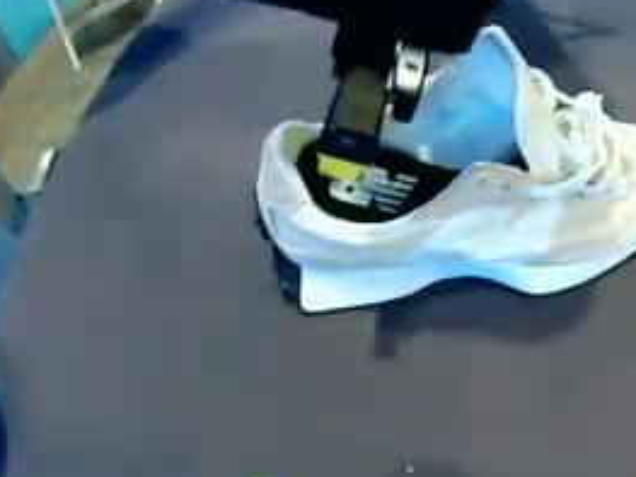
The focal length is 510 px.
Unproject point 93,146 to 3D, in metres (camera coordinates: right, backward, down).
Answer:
(-0.235, -0.482, -0.097)

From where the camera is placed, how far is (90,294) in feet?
1.296

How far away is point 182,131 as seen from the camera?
45.8cm

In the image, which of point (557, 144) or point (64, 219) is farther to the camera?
point (64, 219)

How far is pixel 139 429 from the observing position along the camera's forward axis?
33.1cm

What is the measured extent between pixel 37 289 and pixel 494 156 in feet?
1.292

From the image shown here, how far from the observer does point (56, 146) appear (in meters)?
1.722

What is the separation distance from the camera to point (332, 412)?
0.307m

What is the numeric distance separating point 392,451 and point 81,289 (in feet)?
0.941

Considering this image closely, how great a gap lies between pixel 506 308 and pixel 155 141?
34.4cm

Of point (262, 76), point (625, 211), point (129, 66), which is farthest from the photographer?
point (129, 66)

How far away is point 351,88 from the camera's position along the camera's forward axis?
0.173 meters

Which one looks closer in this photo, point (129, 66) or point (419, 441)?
point (419, 441)

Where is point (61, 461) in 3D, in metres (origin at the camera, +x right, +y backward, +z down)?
(-0.210, -0.333, 0.155)

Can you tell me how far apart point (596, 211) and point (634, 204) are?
0.029m

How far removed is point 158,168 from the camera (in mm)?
443

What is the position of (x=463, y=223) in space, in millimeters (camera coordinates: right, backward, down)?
(76, -261, -8)

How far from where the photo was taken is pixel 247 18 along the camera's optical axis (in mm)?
530

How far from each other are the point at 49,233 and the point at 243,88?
0.740 feet

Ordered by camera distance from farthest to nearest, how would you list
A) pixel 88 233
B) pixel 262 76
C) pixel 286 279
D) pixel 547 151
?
pixel 262 76
pixel 88 233
pixel 286 279
pixel 547 151

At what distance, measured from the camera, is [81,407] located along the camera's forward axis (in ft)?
1.146

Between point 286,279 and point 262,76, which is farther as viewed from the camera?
point 262,76

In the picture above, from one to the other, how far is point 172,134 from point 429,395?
1.070 ft
